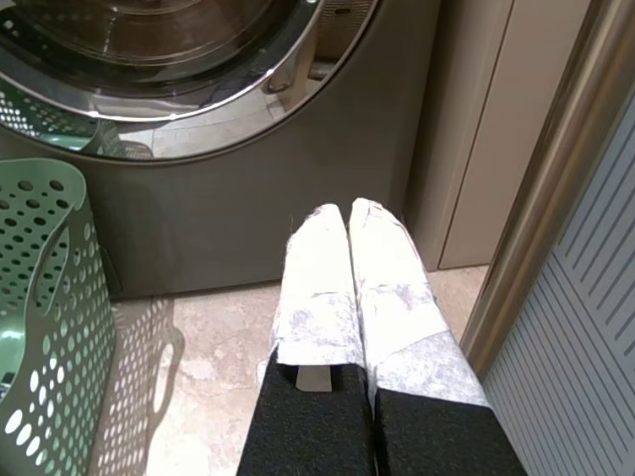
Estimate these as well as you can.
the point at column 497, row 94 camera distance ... 69.0 centimeters
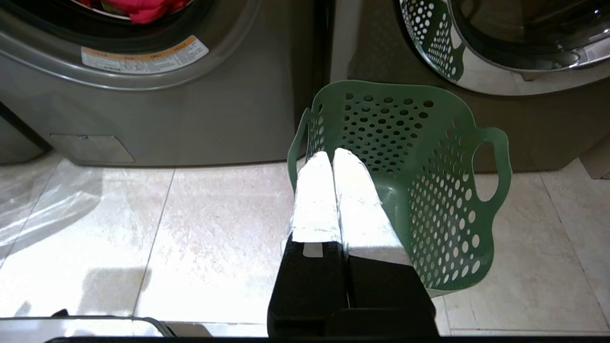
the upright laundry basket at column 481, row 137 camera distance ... 49.8 centimeters
